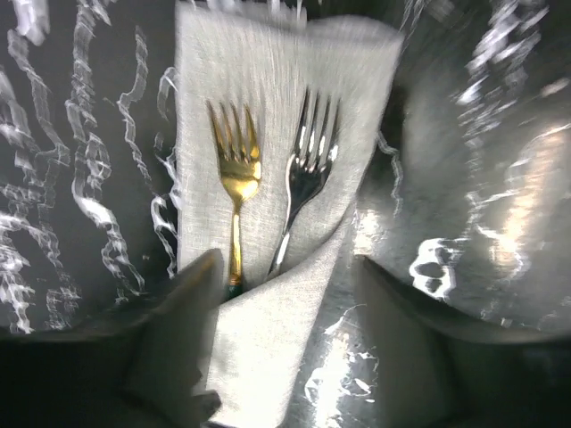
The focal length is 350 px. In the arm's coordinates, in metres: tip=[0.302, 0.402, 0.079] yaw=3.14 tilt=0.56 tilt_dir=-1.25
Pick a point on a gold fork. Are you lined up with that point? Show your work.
Gold fork: at (235, 169)
Spot straight below the gripper: (300, 230)
Error right in the image ~ -0.036 m
Error up in the image ~ 0.030 m
Image right, in the arm's axes = (cos(yaw), sin(yaw)) = (cos(3.14), sin(3.14)) = (-1.000, 0.002)
Image up, in the arm's axes = (-sin(yaw), cos(yaw)) = (-0.002, -1.000)
Move = error right * image right + error up * image up = -0.036 * (-1.000, 0.002) + 0.030 * (-0.002, -1.000) = (0.036, -0.030) m
New position = tip + move = (0.302, 0.402) + (0.036, -0.030) = (0.338, 0.372) m
Distance to move = sqrt(0.036**2 + (-0.030)**2) = 0.047 m
Lined up (within 0.02 m)? 0.047 >= 0.02, so no
